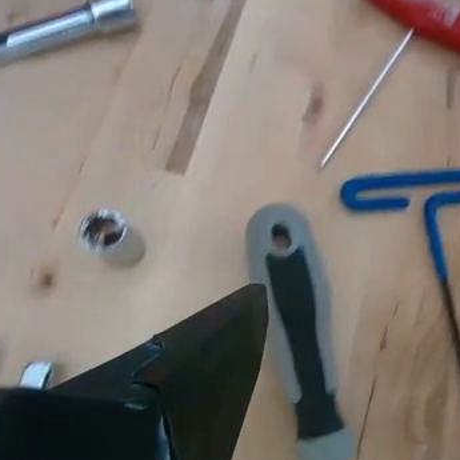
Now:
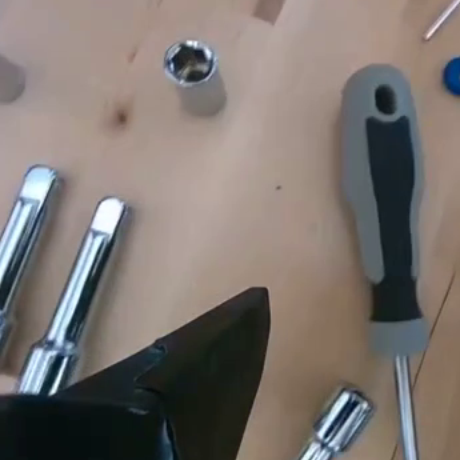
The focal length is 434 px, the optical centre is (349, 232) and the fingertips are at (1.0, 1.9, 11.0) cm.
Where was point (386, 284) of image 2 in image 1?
[305, 402]
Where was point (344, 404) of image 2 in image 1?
out of view
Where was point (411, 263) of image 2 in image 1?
[324, 380]
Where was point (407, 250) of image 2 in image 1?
[318, 368]
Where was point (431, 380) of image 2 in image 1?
out of view
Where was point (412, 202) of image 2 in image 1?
[317, 325]
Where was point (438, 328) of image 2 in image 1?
[367, 431]
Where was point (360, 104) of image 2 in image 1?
[260, 243]
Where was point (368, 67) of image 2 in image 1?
[265, 207]
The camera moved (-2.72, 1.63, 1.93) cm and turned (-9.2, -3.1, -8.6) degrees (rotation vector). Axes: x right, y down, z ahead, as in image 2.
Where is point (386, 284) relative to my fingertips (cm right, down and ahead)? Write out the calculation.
Same point in image 1: (305, 402)
Lens distortion: small
Without the rotation = (305, 402) rotated by (9.2, 3.1, 8.6) degrees = (312, 319)
Disparity in x = 312 - 386 = -74 px
Pixels from centre = 312 - 349 = -37 px
Depth = (focal length * move right - pixels from centre * move ahead) / disparity = (434 * (-2.72) - (-37) * 1.93) / (-74) = (-1180.48 - (-71.41)) / (-74) = -1109.07 / (-74) = 15.0 cm
Right of the camera = (x - centre x) * depth / focal length = (386 - 349) * 15.0 / 434 = 1.3 cm
Down from the camera = (y - centre y) * depth / focal length = (284 - 232) * 15.0 / 434 = 1.8 cm
From the fingertips = (right, down, depth) - fingertips = (1.3, 1.8, 15.0) - (1.0, 1.9, 11.0) = (0.3, -0.1, 4.0) cm
If I closed now, would that point be between the fingertips? no
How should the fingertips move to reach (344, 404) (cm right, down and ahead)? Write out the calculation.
Same point in image 1: out of view, so can't triangulate
Depth by eye ~ 14.6 cm
Right of the camera = (x - centre x) * depth / focal length = (344 - 349) * 14.6 / 434 = -0.2 cm
Down from the camera = (y - centre y) * depth / focal length = (404 - 232) * 14.6 / 434 = 5.8 cm
From the fingertips = (right, down, depth) - fingertips = (-0.2, 5.8, 14.6) - (1.0, 1.9, 11.0) = (-1.2, 3.9, 3.6) cm
If I closed now, would that point be between the fingertips? no
